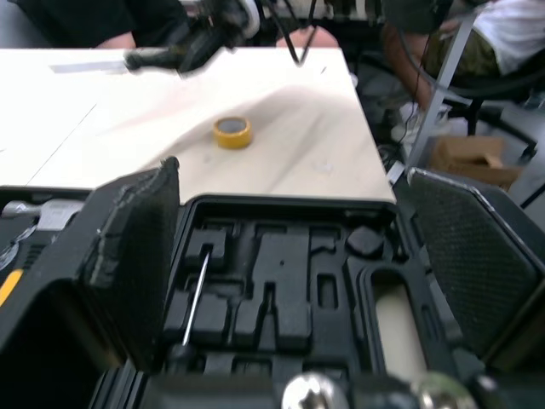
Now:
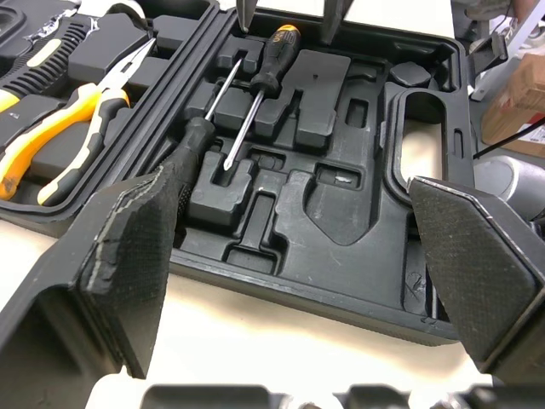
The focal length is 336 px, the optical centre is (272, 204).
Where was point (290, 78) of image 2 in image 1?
[259, 271]
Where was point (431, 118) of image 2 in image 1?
[394, 281]
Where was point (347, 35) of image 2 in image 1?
[301, 208]
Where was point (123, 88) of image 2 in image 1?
hidden
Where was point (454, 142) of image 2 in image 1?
[425, 322]
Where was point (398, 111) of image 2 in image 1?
[366, 294]
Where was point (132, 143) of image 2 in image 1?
[113, 396]
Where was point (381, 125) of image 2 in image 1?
[354, 311]
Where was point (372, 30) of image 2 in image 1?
[323, 204]
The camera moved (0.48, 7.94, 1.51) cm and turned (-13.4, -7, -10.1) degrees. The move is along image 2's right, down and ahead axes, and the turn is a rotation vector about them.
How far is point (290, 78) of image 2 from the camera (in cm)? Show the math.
In image 1: (259, 271)
Lens distortion: small
Without the rotation = (259, 271) rotated by (13.4, 7, 10.1) degrees = (295, 192)
Shift in y = 192 - 78 = 114 px
Pixels from centre = 192 - 204 = -12 px
Depth = (focal length * move down - pixels from centre * move ahead) / shift = (336 * 7.94 - (-12) * 1.51) / 114 = (2667.84 - (-18.12)) / 114 = 2685.96 / 114 = 23.6 cm
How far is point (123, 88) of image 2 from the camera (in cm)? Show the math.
In image 1: hidden, so can't triangulate
Depth: about 22.1 cm
